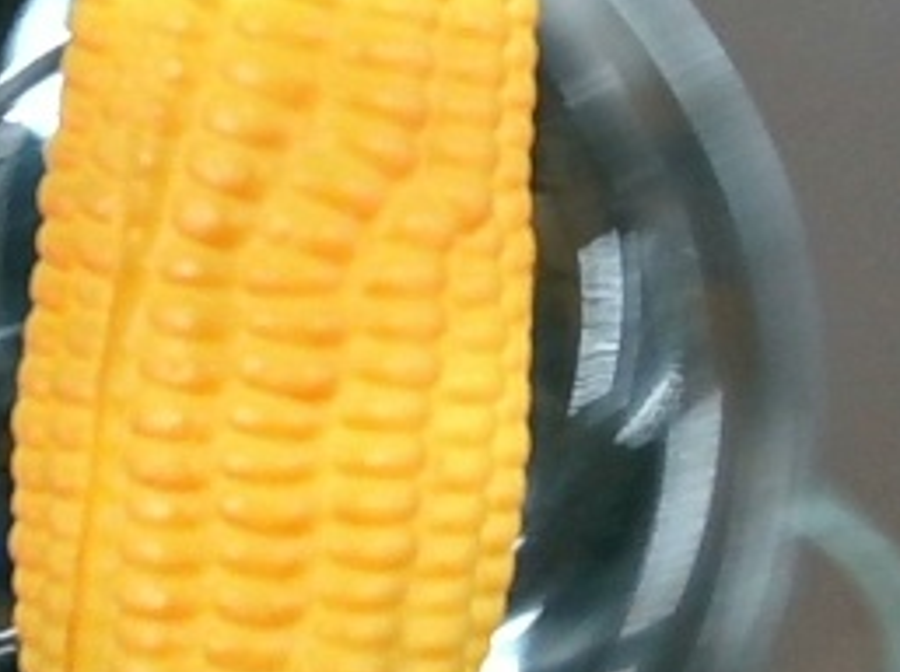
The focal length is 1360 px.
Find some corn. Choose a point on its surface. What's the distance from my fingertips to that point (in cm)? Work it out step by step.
Where the fingertips would meet: pixel (269, 656), depth ≈ 16.4 cm
Corn: pixel (274, 348), depth ≈ 12.0 cm
Forward = object depth − fingertip depth = 12.0 − 16.4 = -4.4 cm
Right of the fingertips ≈ 0.3 cm
Down from the fingertips ≈ -4.3 cm
Total distance = √(forward² + right² + down²) = √((-4.4)² + 0.3² + (-4.3)²) = 6.2 cm
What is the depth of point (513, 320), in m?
0.128
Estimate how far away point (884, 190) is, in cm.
33.9
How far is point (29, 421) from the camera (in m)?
0.128
